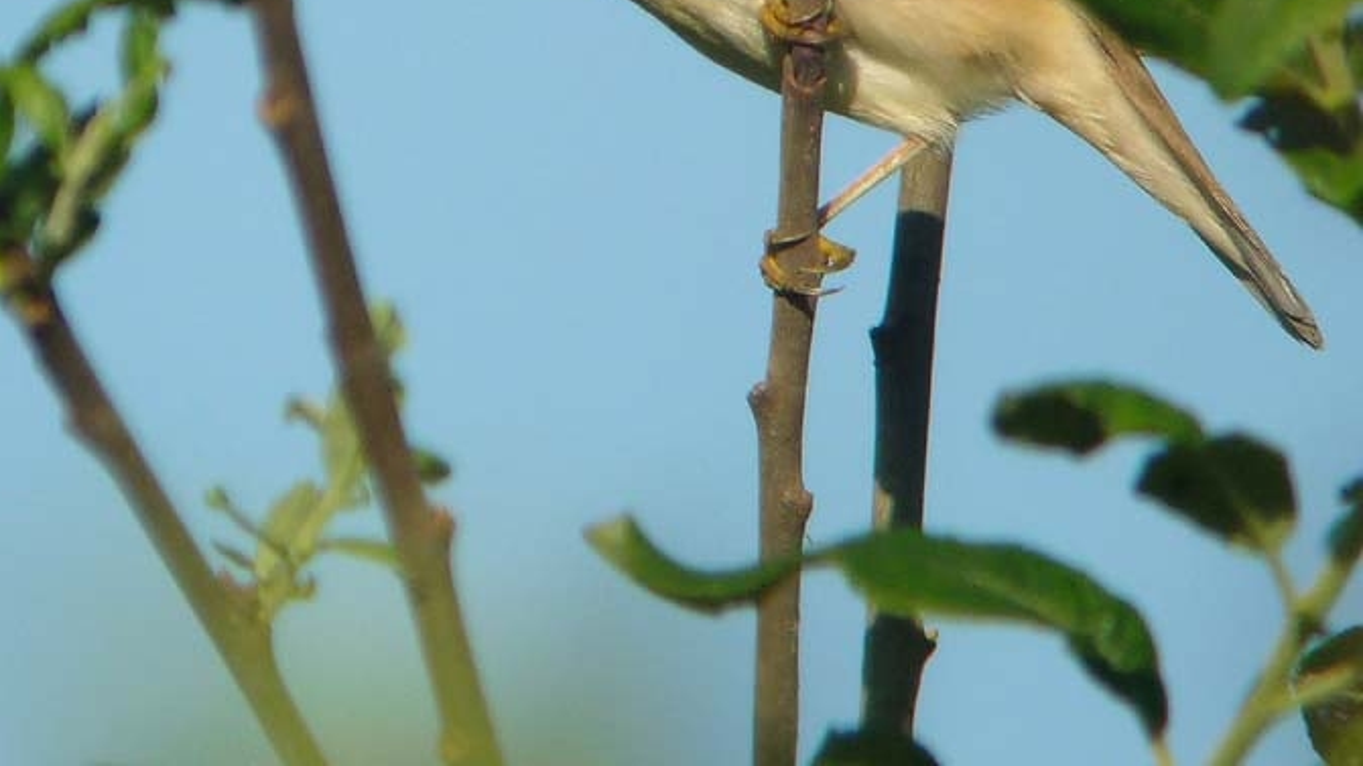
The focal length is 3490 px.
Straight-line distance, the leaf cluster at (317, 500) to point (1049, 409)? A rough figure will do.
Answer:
89 mm
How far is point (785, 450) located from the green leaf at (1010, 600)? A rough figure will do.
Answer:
128 mm
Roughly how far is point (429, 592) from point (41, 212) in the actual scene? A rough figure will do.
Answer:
65 mm
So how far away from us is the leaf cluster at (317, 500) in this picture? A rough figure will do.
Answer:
421 mm
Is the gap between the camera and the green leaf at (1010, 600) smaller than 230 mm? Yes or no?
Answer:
no
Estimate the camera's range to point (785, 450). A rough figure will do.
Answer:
525 mm
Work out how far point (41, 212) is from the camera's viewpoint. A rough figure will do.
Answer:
394 mm
